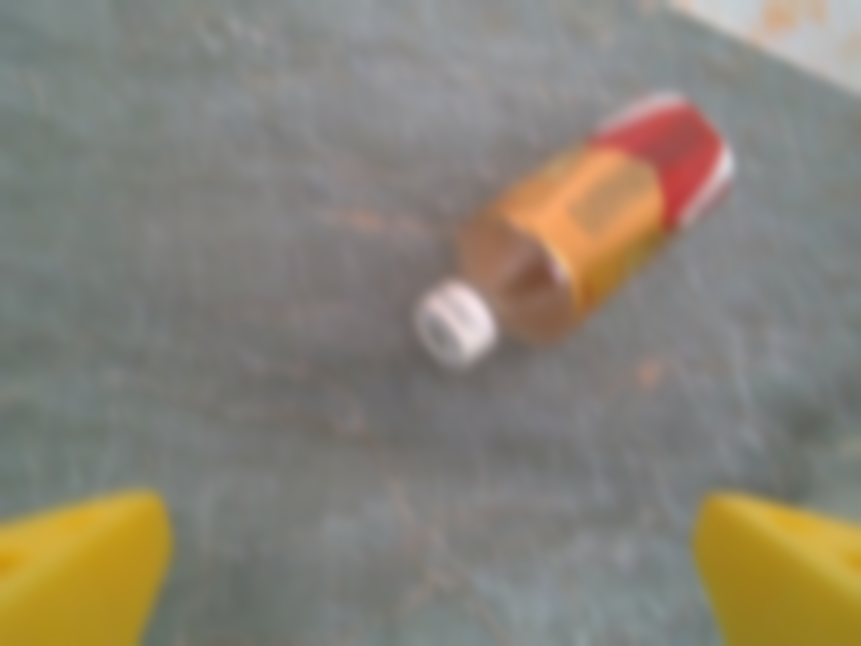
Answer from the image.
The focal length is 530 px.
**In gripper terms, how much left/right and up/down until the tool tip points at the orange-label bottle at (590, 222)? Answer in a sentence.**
To point right at the orange-label bottle at (590, 222), I need to shift 6.4 cm to the right and 1.6 cm up.

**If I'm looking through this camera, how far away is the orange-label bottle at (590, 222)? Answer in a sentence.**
The distance between the camera and the orange-label bottle at (590, 222) comes out to 21.3 cm.

